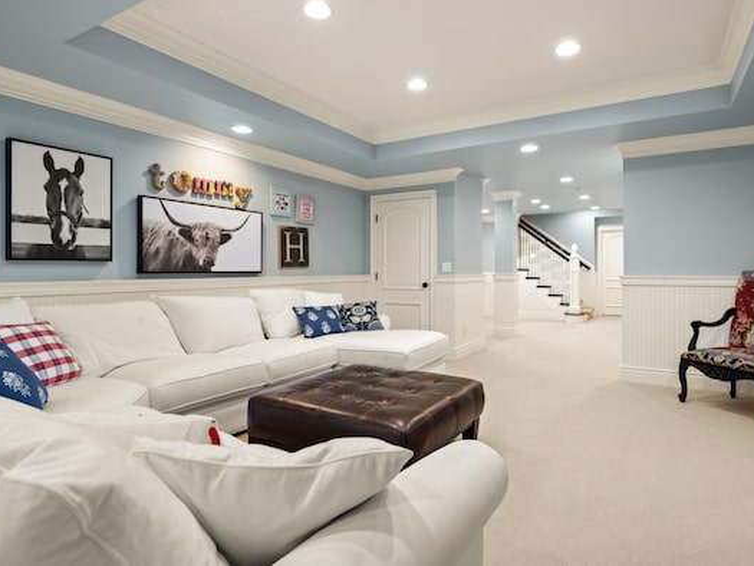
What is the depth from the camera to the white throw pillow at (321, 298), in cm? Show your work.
Edge pixels: (303, 297), (344, 300)
Actual size across the line of sight: about 39.0 cm
Size in the image = sqrt((344 - 303)^2 + (300 - 297)^2) = 41 px
Focal length: about 470 px
Depth = focal length * actual size / size in the image = 470 * 39.0 / 41 = 447.1 cm
